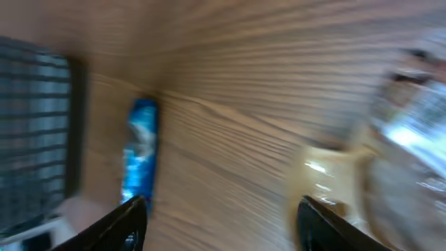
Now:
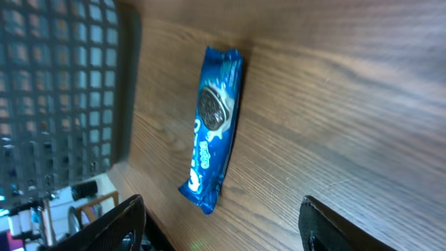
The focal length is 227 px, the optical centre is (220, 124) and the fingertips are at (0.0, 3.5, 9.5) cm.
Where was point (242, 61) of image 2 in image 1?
[155, 106]
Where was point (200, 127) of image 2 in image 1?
[130, 155]
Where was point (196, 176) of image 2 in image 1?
[128, 194]
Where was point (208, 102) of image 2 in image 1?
[136, 136]
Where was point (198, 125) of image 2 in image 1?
[128, 154]
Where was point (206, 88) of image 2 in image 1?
[133, 126]
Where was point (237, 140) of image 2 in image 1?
[158, 163]
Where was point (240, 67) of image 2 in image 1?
[154, 110]
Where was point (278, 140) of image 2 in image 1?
[184, 160]
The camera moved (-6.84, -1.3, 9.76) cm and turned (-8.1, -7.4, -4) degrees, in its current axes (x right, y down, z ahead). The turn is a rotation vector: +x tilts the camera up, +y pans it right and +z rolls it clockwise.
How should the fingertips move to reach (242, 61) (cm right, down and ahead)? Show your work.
Match in image 1: (155, 106)
Lens distortion: small
Without the rotation = (155, 106) rotated by (8.1, 7.4, 4) degrees = (187, 71)
Disparity in x = 187 - 242 = -55 px
Pixels from centre = 187 - 220 = -33 px
Depth = (focal length × move right - pixels from centre × move ahead) / disparity = (227 × (-6.84) - (-33) × 9.76) / (-55) = (-1552.68 - (-322.08)) / (-55) = -1230.6 / (-55) = 22.4 cm
Right of the camera = (x - centre x) × depth / focal length = (242 - 220) × 22.4 / 227 = 2.2 cm
Down from the camera = (y - centre y) × depth / focal length = (61 - 124) × 22.4 / 227 = -6.2 cm
Offset = (right, down, depth) - fingertips = (2.2, -6.2, 22.4) - (0.0, 3.5, 9.5) = (2.2, -9.7, 12.9) cm
Is that point where the fingertips would close? no
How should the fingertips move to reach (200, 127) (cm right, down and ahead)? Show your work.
Match in image 1: (130, 155)
Lens distortion: small
Without the rotation = (130, 155) rotated by (8.1, 7.4, 4) degrees = (162, 117)
Disparity in x = 162 - 200 = -38 px
Pixels from centre = 162 - 220 = -58 px
Depth = (focal length × move right - pixels from centre × move ahead) / disparity = (227 × (-6.84) - (-58) × 9.76) / (-38) = (-1552.68 - (-566.08)) / (-38) = -986.6 / (-38) = 26.0 cm
Right of the camera = (x - centre x) × depth / focal length = (200 - 220) × 26.0 / 227 = -2.3 cm
Down from the camera = (y - centre y) × depth / focal length = (127 - 124) × 26.0 / 227 = 0.3 cm
Offset = (right, down, depth) - fingertips = (-2.3, 0.3, 26.0) - (0.0, 3.5, 9.5) = (-2.3, -3.2, 16.5) cm
Is that point where the fingertips would close? no
